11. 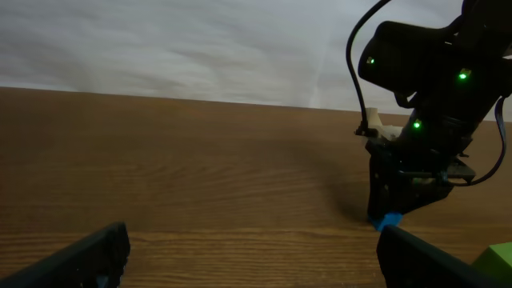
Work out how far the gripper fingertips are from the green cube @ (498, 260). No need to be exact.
Around 25 cm.
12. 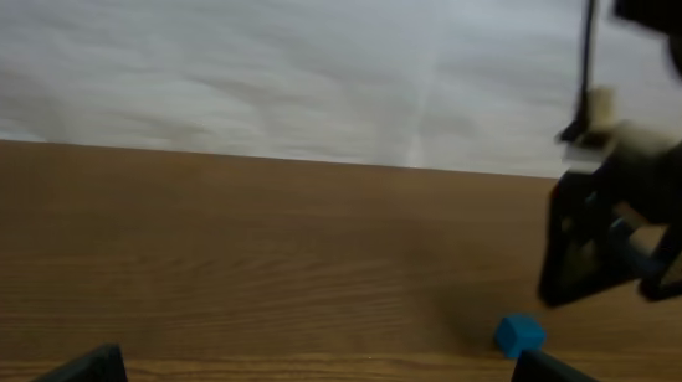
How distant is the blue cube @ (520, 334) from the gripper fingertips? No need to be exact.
Around 30 cm.
